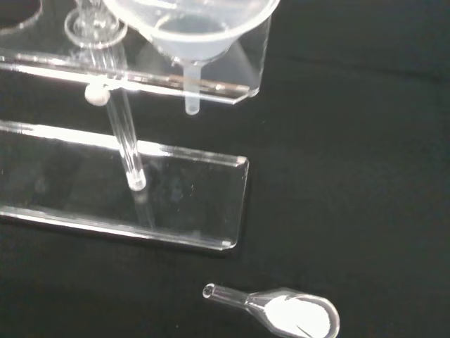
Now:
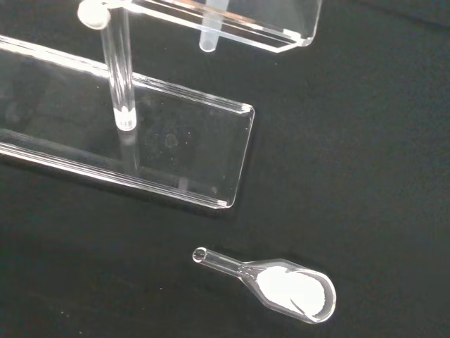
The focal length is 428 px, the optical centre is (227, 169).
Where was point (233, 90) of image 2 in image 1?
[228, 146]
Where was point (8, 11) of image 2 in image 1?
[35, 105]
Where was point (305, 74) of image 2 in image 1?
[291, 126]
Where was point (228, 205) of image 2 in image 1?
[231, 245]
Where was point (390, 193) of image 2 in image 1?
[381, 221]
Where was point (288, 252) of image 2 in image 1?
[291, 283]
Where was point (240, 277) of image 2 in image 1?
[247, 308]
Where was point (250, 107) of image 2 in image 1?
[245, 159]
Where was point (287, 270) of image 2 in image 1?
[287, 297]
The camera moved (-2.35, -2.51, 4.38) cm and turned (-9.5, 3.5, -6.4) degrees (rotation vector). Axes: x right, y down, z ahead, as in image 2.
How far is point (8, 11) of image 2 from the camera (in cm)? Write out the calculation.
Match in image 1: (35, 105)
Lens distortion: small
With the camera's turn undone = (35, 105) rotated by (9.5, -3.5, 6.4) degrees = (6, 2)
Parallax in y = 2 − 11 = -9 px, too small to triangulate
Depth ≈ 37.6 cm
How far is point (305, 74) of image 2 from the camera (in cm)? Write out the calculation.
Match in image 1: (291, 126)
Lens distortion: small
With the camera's turn undone = (291, 126) rotated by (9.5, -3.5, 6.4) degrees = (274, 59)
Parallax in x = 274 − 305 = -31 px
Pixels from centre = 274 − 227 = 47 px
Depth = (focal length × move right − pixels from centre × move ahead) ÷ parallax = (428 × (-2.35) − 47 × 4.38) ÷ (-31) = (-1005.8 − 205.86) ÷ (-31) = -1211.66 ÷ (-31) = 39.1 cm
